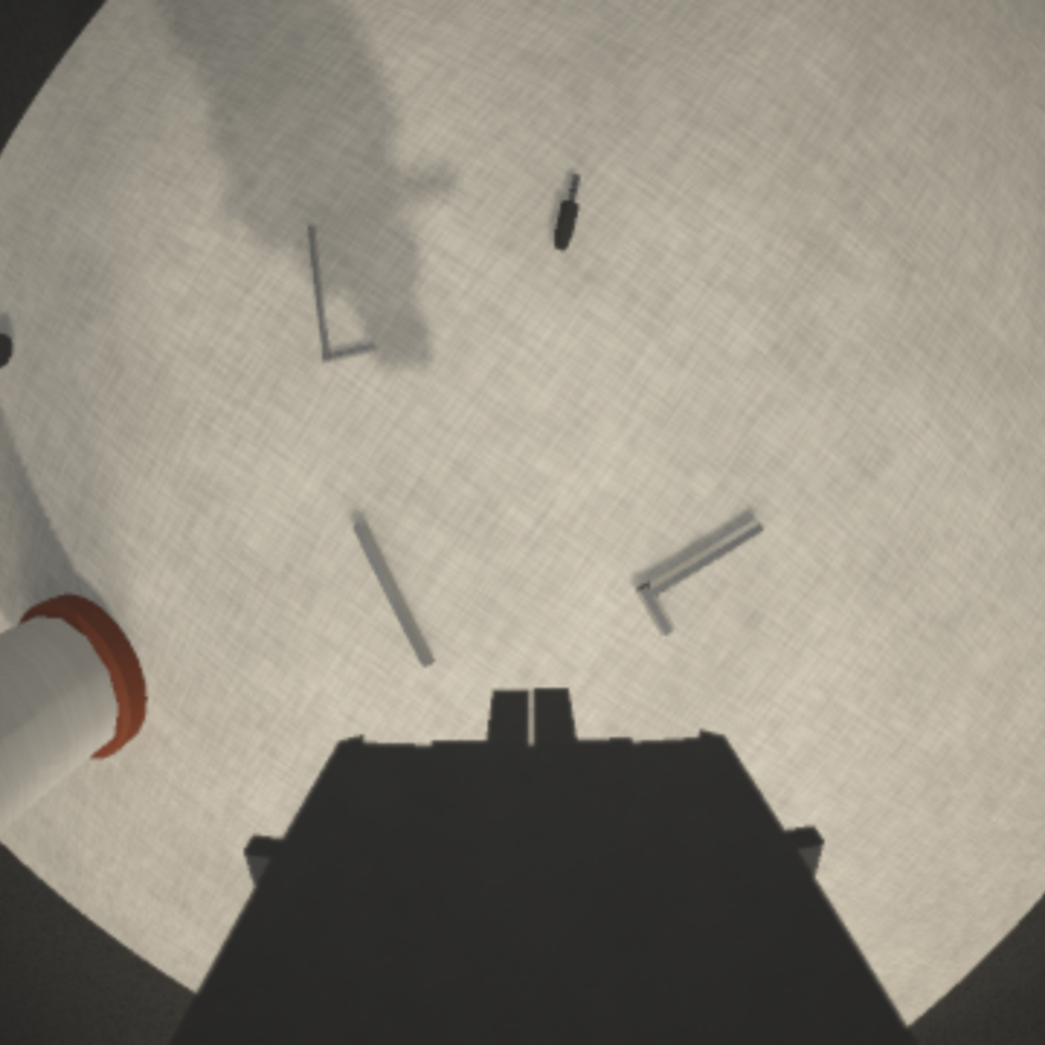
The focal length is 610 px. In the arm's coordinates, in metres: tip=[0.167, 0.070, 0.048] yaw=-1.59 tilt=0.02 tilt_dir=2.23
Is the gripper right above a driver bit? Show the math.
Driver bit: pixel (393, 593)
Where the gripper would land: (533, 600)
Offset right in the picture ≈ -0.059 m
Offset up in the picture ≈ 0.004 m
Picture right, in the arm's axes = (cos(yaw), sin(yaw)) = (cos(-1.59), sin(-1.59)) = (-0.019, -1.000)
Picture up, in the arm's axes = (-sin(yaw), cos(yaw)) = (1.000, -0.019)
Move = offset right · picture right + offset up · picture up = -0.059 · (-0.019, -1.000) + 0.004 · (1.000, -0.019) = (0.005, 0.059) m
Target = tip + move = (0.167, 0.070) + (0.005, 0.059) = (0.172, 0.129) m
Distance to move = √(0.005² + 0.059²) = 0.059 m
Lined up (within 0.02 m)? 0.059 ≥ 0.02, so no
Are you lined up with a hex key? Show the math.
Hex key: pixel (689, 570)
Where the gripper would land: (533, 600)
Offset right in the picture ≈ 0.065 m
Offset up in the picture ≈ 0.014 m
Picture right, in the arm's axes = (cos(yaw), sin(yaw)) = (cos(-1.59), sin(-1.59)) = (-0.019, -1.000)
Picture up, in the arm's axes = (-sin(yaw), cos(yaw)) = (1.000, -0.019)
Move = offset right · picture right + offset up · picture up = 0.065 · (-0.019, -1.000) + 0.014 · (1.000, -0.019) = (0.013, -0.065) m
Target = tip + move = (0.167, 0.070) + (0.013, -0.065) = (0.180, 0.005) m
Distance to move = √(0.013² + (-0.065)²) = 0.066 m
Lined up (within 0.02 m)? 0.066 ≥ 0.02, so no
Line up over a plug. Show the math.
Plug: pixel (567, 216)
Where the gripper would land: (533, 600)
Offset right in the picture ≈ 0.014 m
Offset up in the picture ≈ 0.160 m
Picture right, in the arm's axes = (cos(yaw), sin(yaw)) = (cos(-1.59), sin(-1.59)) = (-0.019, -1.000)
Picture up, in the arm's axes = (-sin(yaw), cos(yaw)) = (1.000, -0.019)
Move = offset right · picture right + offset up · picture up = 0.014 · (-0.019, -1.000) + 0.160 · (1.000, -0.019) = (0.160, -0.017) m
Target = tip + move = (0.167, 0.070) + (0.160, -0.017) = (0.327, 0.053) m
Distance to move = √(0.160² + (-0.017)²) = 0.161 m
Lined up to begin with (within 0.02 m)? 0.161 ≥ 0.02, so no
